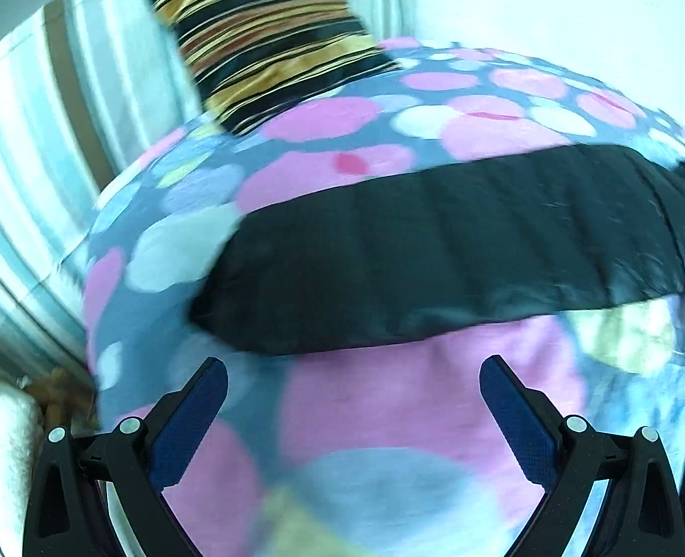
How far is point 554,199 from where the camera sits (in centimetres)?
17.0

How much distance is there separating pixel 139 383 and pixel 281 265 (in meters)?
0.12

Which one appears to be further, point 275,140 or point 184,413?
point 275,140

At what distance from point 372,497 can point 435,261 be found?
119mm

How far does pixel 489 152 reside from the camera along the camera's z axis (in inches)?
9.98

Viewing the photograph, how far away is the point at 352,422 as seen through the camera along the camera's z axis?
0.408 ft

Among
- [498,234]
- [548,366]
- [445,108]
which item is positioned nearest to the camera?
[548,366]

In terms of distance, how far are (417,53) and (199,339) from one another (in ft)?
2.48

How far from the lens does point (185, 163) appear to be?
1.156 ft

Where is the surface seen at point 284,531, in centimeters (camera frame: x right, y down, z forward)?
(-2.5, 10.3, 9.1)

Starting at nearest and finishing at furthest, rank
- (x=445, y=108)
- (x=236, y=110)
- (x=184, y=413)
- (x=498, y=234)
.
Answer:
(x=184, y=413) → (x=498, y=234) → (x=445, y=108) → (x=236, y=110)

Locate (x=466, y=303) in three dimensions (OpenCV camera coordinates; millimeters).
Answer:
(60, 12, 141)

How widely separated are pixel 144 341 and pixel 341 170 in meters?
0.21

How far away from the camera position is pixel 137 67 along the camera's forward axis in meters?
0.36

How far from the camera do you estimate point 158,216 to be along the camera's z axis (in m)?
0.26

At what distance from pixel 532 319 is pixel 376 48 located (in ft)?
2.06

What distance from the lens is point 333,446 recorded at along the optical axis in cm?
11.7

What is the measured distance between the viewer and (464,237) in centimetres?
16.3

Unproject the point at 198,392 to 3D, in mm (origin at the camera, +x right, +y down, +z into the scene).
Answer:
(-48, 37, 88)

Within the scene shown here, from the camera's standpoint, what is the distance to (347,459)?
113mm

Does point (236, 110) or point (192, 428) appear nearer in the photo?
point (192, 428)

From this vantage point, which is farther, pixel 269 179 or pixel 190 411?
pixel 269 179

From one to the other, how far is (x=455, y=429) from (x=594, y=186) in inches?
7.73
